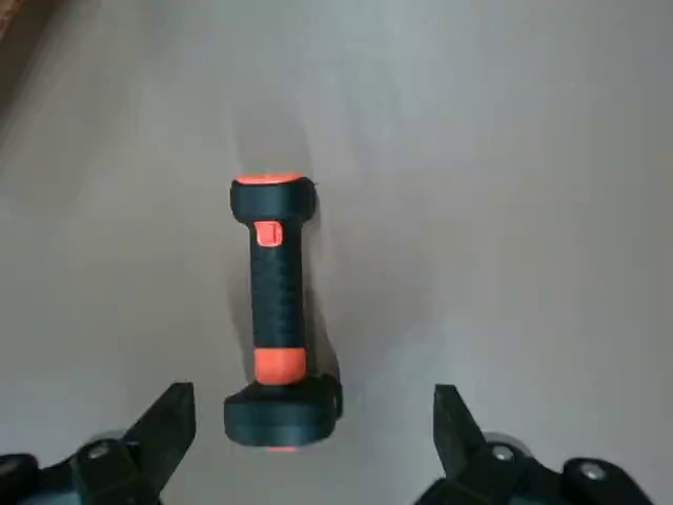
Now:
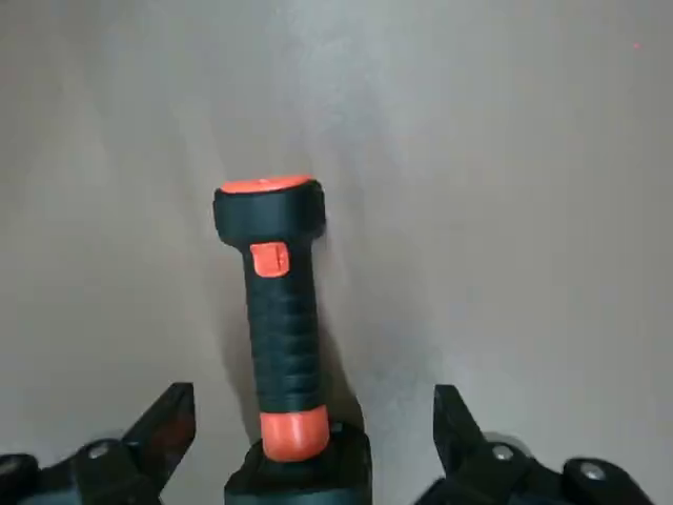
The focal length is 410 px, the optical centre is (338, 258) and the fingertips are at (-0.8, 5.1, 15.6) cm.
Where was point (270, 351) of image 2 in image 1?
[265, 301]
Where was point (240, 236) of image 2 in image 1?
[247, 215]
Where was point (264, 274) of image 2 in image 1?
[264, 244]
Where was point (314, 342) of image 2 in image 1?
[298, 298]
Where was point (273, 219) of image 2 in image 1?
[273, 204]
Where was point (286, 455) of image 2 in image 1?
[272, 378]
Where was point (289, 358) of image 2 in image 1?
[278, 306]
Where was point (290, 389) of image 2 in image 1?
[278, 330]
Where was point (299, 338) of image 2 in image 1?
[287, 293]
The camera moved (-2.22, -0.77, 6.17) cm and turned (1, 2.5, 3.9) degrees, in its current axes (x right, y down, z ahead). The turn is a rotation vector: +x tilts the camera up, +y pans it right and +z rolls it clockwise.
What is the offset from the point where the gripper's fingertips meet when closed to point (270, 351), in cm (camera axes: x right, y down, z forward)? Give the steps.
Same point in image 1: (265, 301)
Lens distortion: small
With the camera's turn undone = (265, 301) rotated by (-1, -2.5, -3.9) degrees = (250, 314)
Disparity in y = 314 − 351 = -37 px
Pixels from centre = 314 − 258 = 56 px
Depth = (focal length × move down − pixels from centre × move ahead) ÷ disparity = (410 × (-0.77) − 56 × 6.17) ÷ (-37) = (-315.7 − 345.52) ÷ (-37) = -661.22 ÷ (-37) = 17.9 cm
Right of the camera = (x − centre x) × depth ÷ focal length = (270 − 338) × 17.9 ÷ 410 = -3.0 cm
Down from the camera = (y − centre y) × depth ÷ focal length = (351 − 258) × 17.9 ÷ 410 = 4.1 cm
From the fingertips = (right, down, depth) − fingertips = (-3.0, 4.1, 17.9) − (-0.8, 5.1, 15.6) = (-2.2, -1.0, 2.3) cm
Would closing now pinch that exact spot? no
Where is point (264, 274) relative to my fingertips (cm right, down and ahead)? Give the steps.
Same point in image 1: (264, 244)
Lens distortion: small
With the camera's turn undone = (264, 244) rotated by (-1, -2.5, -3.9) degrees = (245, 257)
Disparity in x = 245 − 264 = -19 px
Pixels from centre = 245 − 338 = -93 px
Depth = (focal length × move right − pixels from centre × move ahead) ÷ disparity = (410 × (-2.22) − (-93) × 6.17) ÷ (-19) = (-910.2 − (-573.81)) ÷ (-19) = -336.39 ÷ (-19) = 17.7 cm
Right of the camera = (x − centre x) × depth ÷ focal length = (264 − 338) × 17.7 ÷ 410 = -3.2 cm
Down from the camera = (y − centre y) × depth ÷ focal length = (274 − 258) × 17.7 ÷ 410 = 0.7 cm
From the fingertips = (right, down, depth) − fingertips = (-3.2, 0.7, 17.7) − (-0.8, 5.1, 15.6) = (-2.4, -4.4, 2.1) cm
Would closing now pinch that exact spot? no
